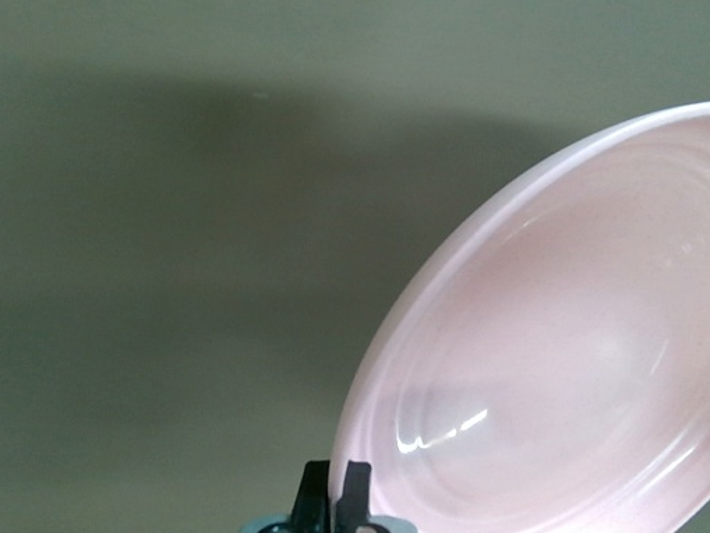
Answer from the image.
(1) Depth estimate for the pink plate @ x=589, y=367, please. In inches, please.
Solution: ~7.4 in
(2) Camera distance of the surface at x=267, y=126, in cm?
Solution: ~27.0 cm
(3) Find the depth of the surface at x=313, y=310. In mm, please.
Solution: ~313 mm
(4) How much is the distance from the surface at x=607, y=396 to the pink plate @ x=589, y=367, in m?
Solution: ~0.017 m
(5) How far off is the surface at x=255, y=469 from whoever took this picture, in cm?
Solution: ~35.7 cm
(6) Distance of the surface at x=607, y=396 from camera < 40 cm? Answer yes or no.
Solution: yes
